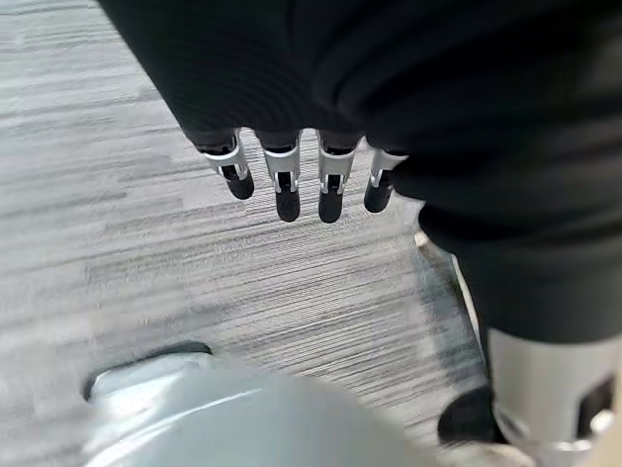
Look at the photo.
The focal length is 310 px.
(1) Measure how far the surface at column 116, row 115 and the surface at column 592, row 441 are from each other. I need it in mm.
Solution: 675 mm or so.
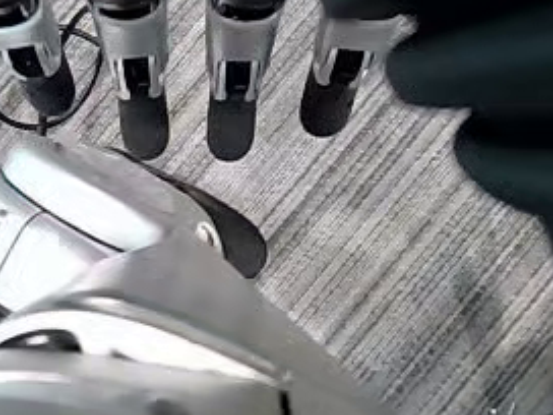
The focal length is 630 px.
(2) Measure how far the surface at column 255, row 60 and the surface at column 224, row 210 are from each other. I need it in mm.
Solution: 360 mm or so.
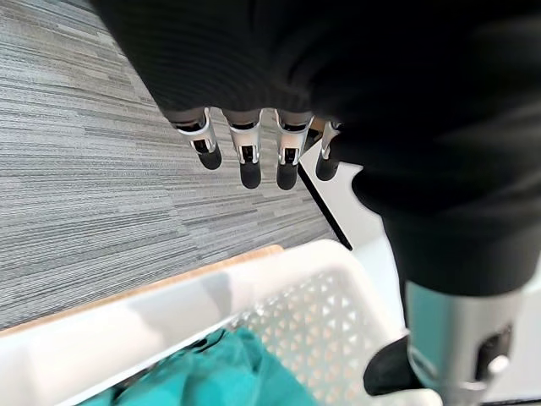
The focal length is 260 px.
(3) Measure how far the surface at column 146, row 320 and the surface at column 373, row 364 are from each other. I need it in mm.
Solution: 96 mm or so.
